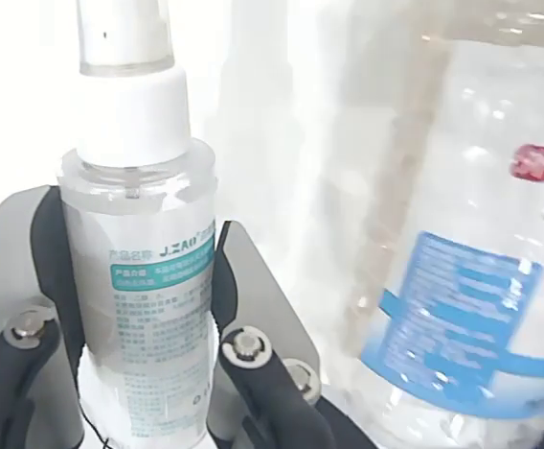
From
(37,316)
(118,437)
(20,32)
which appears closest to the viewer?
(37,316)

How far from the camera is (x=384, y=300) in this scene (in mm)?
140

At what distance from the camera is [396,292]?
5.36 inches

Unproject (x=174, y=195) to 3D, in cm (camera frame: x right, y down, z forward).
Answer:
(-2.1, -0.7, 10.0)

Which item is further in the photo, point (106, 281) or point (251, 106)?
point (251, 106)

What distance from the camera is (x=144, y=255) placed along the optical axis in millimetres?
102

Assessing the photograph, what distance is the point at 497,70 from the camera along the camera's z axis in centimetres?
11.2

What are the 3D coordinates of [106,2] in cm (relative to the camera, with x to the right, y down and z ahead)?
(-3.1, -4.3, 8.4)

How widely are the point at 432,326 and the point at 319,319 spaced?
0.08 m

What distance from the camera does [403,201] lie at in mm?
137

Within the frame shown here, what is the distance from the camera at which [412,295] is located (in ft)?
0.44

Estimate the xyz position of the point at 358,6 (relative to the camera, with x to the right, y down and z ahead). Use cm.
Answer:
(2.6, -6.7, 15.1)

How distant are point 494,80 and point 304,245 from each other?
9.7 centimetres

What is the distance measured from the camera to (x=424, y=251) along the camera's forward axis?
12.9cm

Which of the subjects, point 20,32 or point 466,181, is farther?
point 20,32

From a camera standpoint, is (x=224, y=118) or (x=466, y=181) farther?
(x=224, y=118)

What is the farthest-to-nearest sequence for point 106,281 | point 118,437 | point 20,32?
point 20,32
point 118,437
point 106,281

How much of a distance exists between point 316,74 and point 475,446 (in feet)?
0.40

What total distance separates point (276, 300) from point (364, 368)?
54 mm

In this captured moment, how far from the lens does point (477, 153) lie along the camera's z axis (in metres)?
0.12

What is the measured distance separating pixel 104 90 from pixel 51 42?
11.2cm

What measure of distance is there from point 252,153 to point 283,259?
0.153 ft

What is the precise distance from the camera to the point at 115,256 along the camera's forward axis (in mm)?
101
